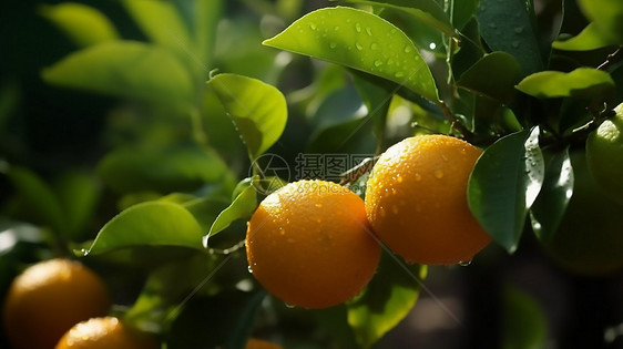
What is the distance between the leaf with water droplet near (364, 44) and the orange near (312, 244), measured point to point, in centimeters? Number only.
10.9
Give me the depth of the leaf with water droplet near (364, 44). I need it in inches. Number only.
22.7
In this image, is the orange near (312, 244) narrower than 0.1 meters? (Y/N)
Y
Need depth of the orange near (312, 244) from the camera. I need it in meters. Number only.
0.561
